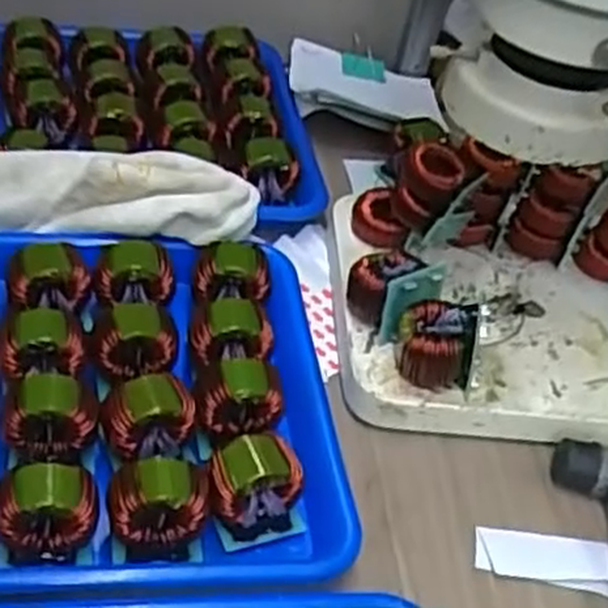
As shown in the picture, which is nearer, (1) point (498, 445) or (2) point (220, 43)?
(1) point (498, 445)

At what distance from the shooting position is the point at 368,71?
0.80 meters

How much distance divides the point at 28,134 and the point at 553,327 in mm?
372

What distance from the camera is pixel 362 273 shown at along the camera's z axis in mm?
543

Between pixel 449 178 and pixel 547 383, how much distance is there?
143 millimetres

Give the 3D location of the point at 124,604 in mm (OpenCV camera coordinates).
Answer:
(-80, 135, 378)

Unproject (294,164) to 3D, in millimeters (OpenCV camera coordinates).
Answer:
(-8, -98, 633)

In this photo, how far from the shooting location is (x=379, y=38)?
0.81 meters

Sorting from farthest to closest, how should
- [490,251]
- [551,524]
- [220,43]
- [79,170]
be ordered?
[220,43] → [490,251] → [79,170] → [551,524]

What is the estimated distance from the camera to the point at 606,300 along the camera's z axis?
61.4cm

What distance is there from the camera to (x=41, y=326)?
1.528 feet

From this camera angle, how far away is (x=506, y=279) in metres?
0.61

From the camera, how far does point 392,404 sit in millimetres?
513

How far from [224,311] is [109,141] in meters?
0.18

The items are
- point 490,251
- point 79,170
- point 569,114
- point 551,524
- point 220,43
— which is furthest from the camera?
point 220,43

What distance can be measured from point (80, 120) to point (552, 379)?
376 mm

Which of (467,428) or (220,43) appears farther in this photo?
(220,43)

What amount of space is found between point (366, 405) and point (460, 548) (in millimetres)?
96

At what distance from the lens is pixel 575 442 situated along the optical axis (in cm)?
52.2

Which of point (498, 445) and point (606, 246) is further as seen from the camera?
point (606, 246)

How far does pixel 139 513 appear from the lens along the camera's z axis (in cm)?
40.7

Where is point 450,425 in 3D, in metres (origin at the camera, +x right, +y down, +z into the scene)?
(0.086, 0.072, 0.523)

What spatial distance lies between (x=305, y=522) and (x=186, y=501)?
77mm
